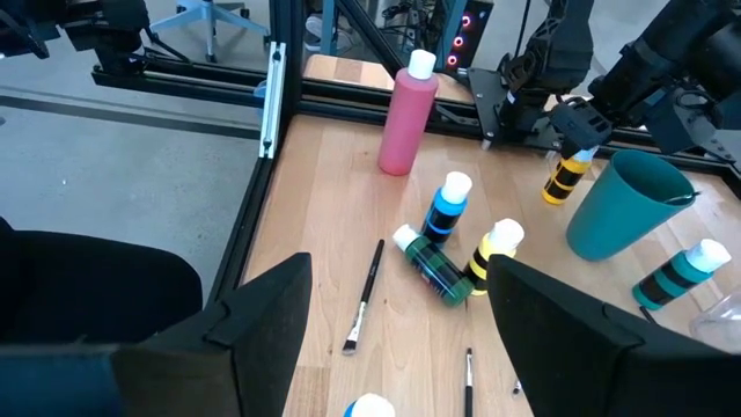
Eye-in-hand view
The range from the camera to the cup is 39 cm.
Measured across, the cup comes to 8 cm.
